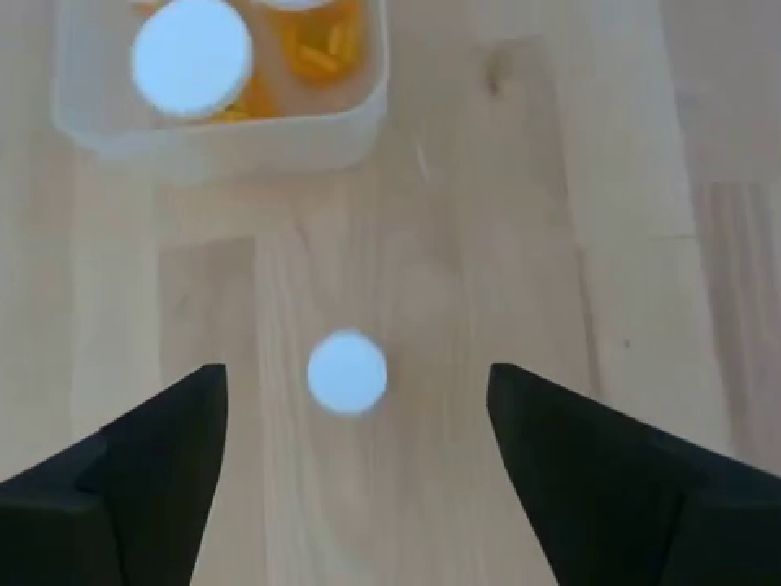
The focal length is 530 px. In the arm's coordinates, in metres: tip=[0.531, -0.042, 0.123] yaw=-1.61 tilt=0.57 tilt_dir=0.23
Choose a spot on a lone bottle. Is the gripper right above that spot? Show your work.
Lone bottle: at (349, 373)
Going straight down, the gripper lands at: (376, 395)
Gap right in the image ≈ -0.008 m
Gap up in the image ≈ 0.007 m
Image right, in the arm's axes = (cos(yaw), sin(yaw)) = (cos(-1.61), sin(-1.61)) = (-0.039, -0.999)
Image up, in the arm's axes = (-sin(yaw), cos(yaw)) = (0.999, -0.039)
Move = gap right × image right + gap up × image up = -0.008 × (-0.039, -0.999) + 0.007 × (0.999, -0.039) = (0.007, 0.008) m
Target = tip + move = (0.531, -0.042) + (0.007, 0.008) = (0.538, -0.034) m
Length of the move = √(0.007² + 0.008²) = 0.011 m
Lined up (within 0.02 m)? 0.011 < 0.02, so yes
